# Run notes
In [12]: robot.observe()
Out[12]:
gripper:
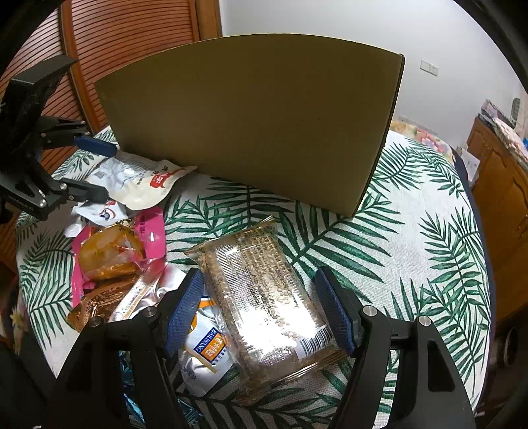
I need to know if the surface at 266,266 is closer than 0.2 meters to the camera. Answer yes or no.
yes

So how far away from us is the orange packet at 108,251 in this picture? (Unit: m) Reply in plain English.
Its depth is about 0.107 meters.

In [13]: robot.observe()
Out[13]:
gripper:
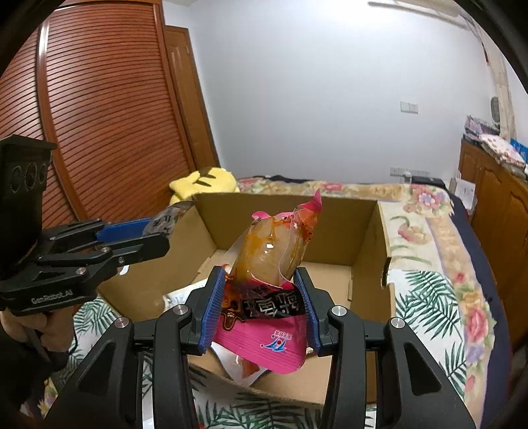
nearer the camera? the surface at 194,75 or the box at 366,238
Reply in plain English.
Closer: the box at 366,238

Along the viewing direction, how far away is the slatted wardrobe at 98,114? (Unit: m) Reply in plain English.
Maybe 0.560 meters.

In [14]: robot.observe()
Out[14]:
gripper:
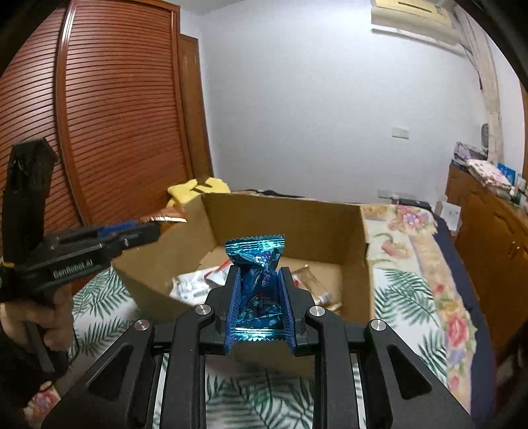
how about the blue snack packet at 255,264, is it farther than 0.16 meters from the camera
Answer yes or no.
no

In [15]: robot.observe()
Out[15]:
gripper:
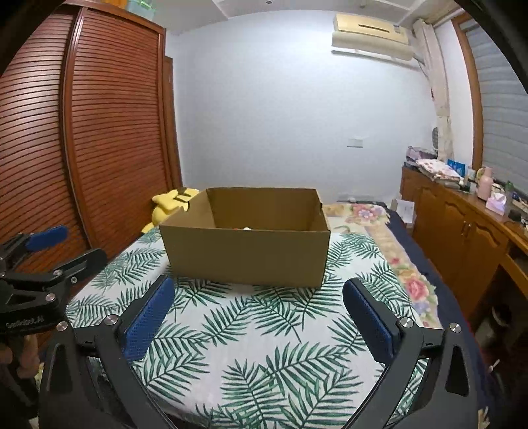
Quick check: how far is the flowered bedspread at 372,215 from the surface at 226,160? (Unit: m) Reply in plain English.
approx 1.600 meters

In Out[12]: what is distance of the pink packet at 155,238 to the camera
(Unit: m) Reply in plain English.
Depth: 0.133 meters.

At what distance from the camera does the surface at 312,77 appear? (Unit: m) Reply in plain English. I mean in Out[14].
Approximately 1.446 meters.

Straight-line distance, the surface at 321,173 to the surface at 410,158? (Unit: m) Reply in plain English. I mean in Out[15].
Roughly 1.025 meters.

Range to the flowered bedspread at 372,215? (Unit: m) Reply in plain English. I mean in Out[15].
Roughly 1.227 meters.

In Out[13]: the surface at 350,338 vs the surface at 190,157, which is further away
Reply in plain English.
I'd go with the surface at 190,157.

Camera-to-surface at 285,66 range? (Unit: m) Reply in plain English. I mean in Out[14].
Looks like 1.474 meters.

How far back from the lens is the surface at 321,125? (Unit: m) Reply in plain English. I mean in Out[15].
Depth: 1.835 meters.

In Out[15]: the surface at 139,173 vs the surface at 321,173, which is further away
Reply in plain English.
The surface at 321,173 lies farther out.

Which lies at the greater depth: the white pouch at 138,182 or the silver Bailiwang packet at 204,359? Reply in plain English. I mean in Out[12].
The white pouch is the farther one.

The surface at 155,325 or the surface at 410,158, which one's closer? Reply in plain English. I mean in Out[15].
The surface at 155,325.

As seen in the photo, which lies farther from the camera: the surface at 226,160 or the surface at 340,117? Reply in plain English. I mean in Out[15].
The surface at 226,160, it's more distant.

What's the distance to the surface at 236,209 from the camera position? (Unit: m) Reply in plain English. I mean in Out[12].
Estimated at 0.163 meters.

